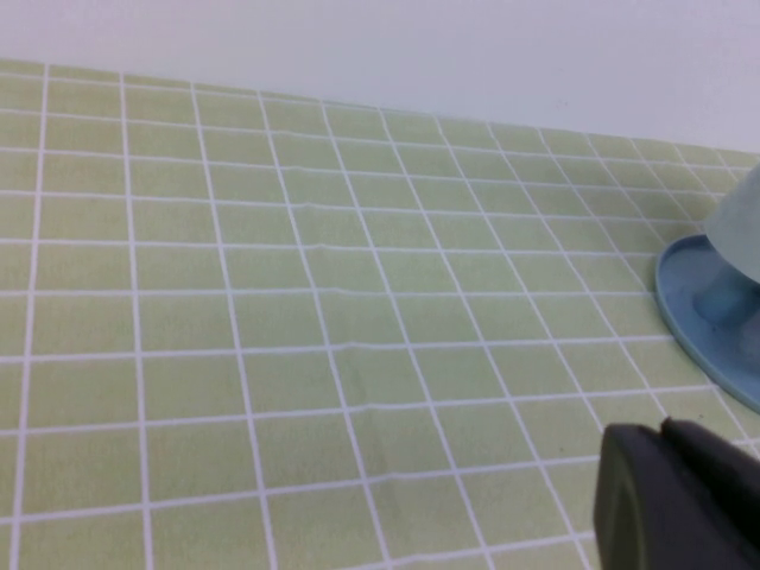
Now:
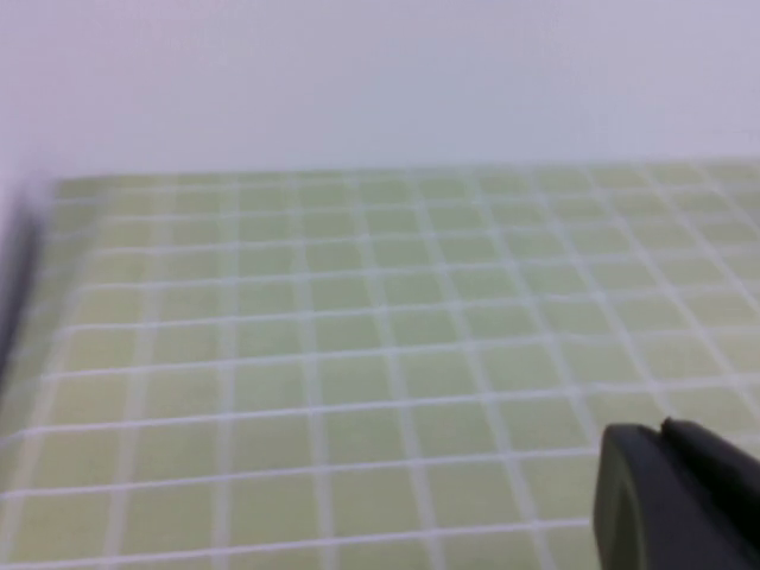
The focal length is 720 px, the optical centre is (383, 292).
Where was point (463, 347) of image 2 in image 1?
[223, 293]
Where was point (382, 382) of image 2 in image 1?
[124, 327]
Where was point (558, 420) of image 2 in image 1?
[312, 380]
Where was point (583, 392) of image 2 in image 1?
[342, 351]
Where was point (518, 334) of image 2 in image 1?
[285, 284]
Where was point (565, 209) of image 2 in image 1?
[353, 155]
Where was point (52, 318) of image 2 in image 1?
out of view
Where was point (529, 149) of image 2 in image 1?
[325, 83]
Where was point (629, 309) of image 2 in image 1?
[400, 267]
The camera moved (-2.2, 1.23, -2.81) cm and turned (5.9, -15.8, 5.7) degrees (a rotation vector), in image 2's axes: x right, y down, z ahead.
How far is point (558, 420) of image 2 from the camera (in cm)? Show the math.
Same point in image 1: (312, 380)
Lens distortion: small
With the camera's turn undone = (312, 380) rotated by (-5.9, 15.8, -5.7) degrees = (526, 455)
Shift in y = 455 − 420 = 35 px
Pixels from centre = 455 − 292 = 163 px
Depth = (focal length × move down − pixels from centre × move ahead) / shift = (720 × 1.23 − 163 × (-2.81)) / 35 = (885.6 − (-458.03)) / 35 = 1343.63 / 35 = 38.4 cm
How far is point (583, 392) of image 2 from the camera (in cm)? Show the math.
Same point in image 1: (342, 351)
Lens distortion: small
With the camera's turn undone = (342, 351) rotated by (-5.9, 15.8, -5.7) degrees = (554, 423)
Shift in y = 423 − 392 = 31 px
Pixels from centre = 423 − 292 = 131 px
Depth = (focal length × move down − pixels from centre × move ahead) / shift = (720 × 1.23 − 131 × (-2.81)) / 31 = (885.6 − (-368.11)) / 31 = 1253.71 / 31 = 40.4 cm
